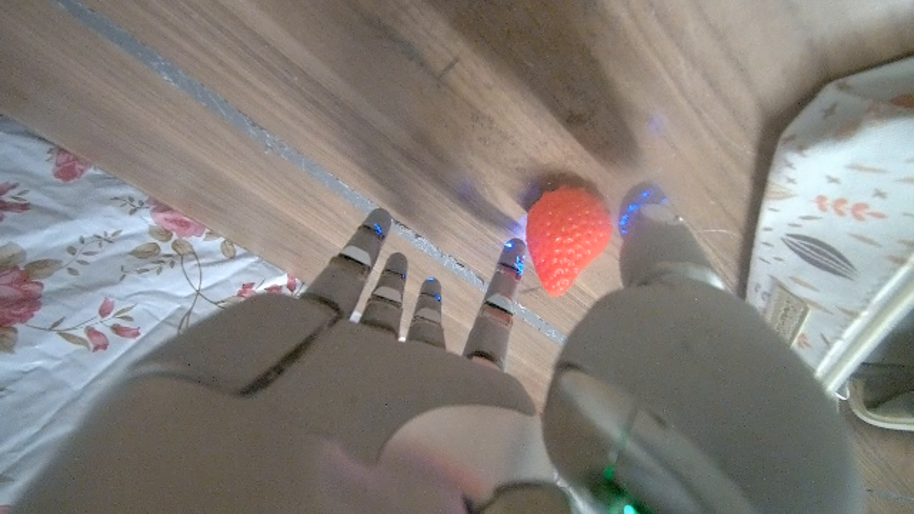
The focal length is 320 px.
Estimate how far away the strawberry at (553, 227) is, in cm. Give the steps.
Actual span ~ 3.6 cm
Edge pixels: (531, 208), (592, 262)
Span in pixels = sqrt((592 - 531)**2 + (262 - 208)**2) = 81 px
Depth = focal length * actual span / span in pixels = 320 * 3.6 / 81 = 14.2 cm
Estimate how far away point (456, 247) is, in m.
0.240
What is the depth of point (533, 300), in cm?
26.7
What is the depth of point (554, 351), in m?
0.343
